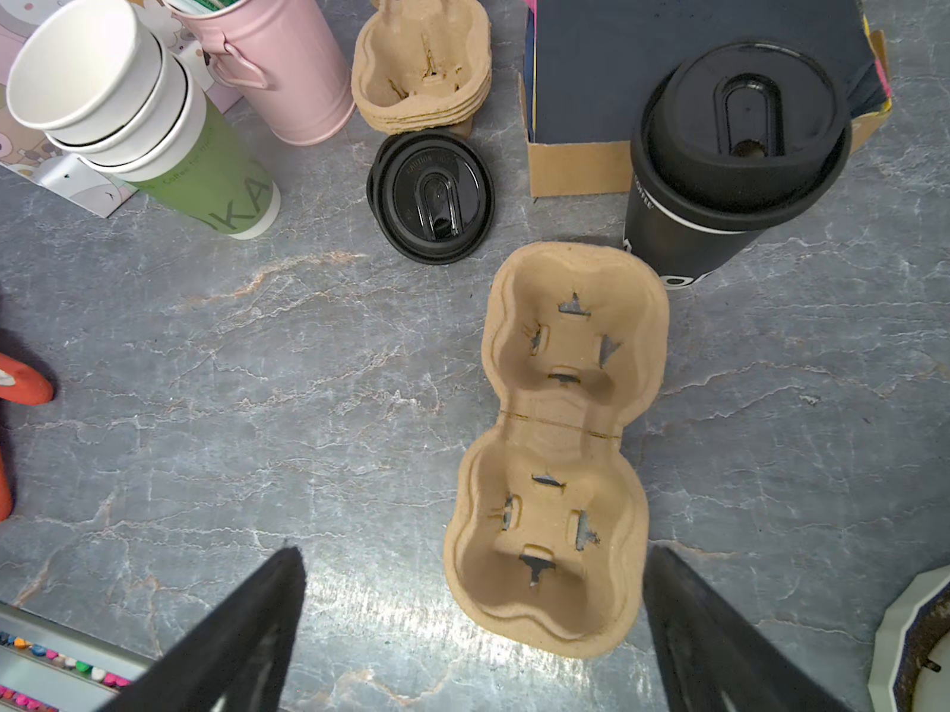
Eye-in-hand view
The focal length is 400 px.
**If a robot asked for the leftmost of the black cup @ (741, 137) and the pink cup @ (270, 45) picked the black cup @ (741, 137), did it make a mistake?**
yes

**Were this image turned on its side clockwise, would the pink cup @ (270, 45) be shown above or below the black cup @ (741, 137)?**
above

